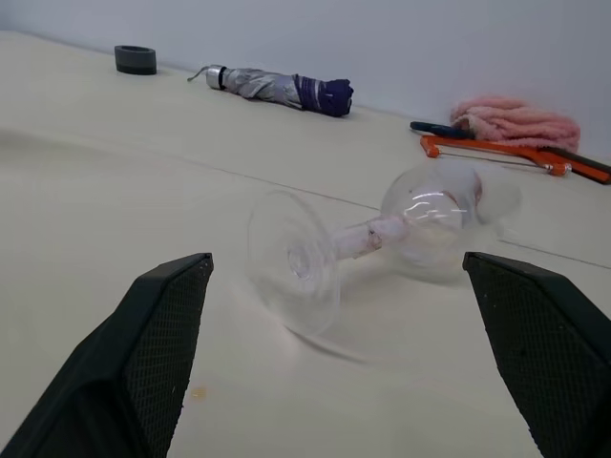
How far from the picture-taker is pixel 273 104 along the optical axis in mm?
583

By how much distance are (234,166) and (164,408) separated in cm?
30.3

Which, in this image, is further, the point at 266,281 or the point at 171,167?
the point at 171,167

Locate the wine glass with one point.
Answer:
(368, 240)

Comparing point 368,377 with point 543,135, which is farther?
point 543,135

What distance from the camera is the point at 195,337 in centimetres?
8.9

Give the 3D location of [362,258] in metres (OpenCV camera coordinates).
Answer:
(0.041, 0.019, 0.250)

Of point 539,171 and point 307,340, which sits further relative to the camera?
point 539,171

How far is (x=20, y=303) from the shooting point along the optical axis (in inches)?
6.90

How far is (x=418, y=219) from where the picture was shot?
0.23 meters

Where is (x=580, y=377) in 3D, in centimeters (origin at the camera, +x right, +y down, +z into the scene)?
(4.6, 2.5, 6.2)

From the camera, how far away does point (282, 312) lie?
197mm

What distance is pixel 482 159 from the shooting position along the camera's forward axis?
1.659 feet

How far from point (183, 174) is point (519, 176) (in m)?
0.41

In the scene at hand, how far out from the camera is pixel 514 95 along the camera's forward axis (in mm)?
605

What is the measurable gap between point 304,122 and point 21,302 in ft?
1.35

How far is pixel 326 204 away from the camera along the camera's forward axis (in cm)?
31.6

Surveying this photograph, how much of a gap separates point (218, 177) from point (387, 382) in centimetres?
22.6
